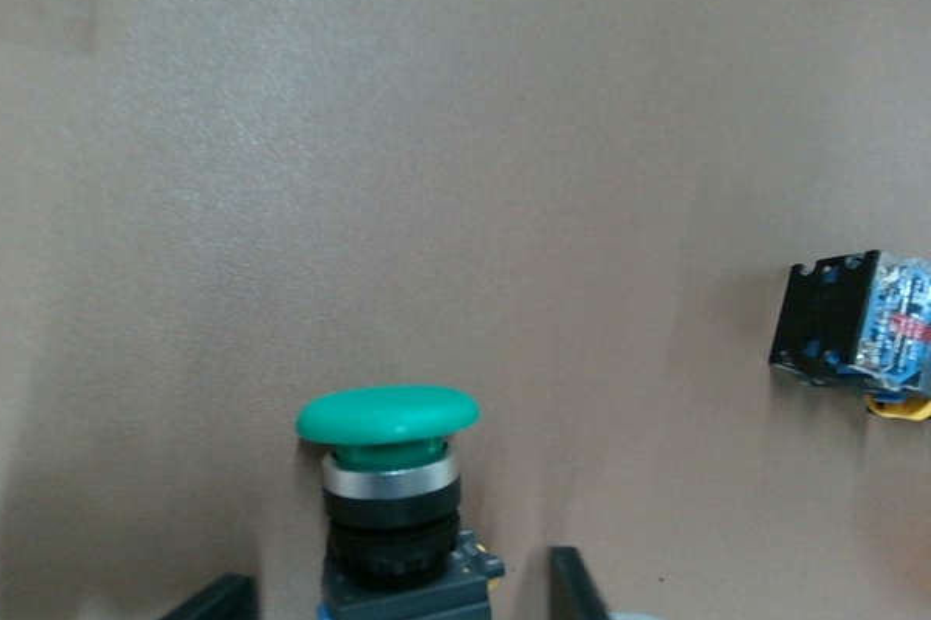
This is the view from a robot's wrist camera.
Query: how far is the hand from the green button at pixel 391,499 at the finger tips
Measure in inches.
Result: 2.2
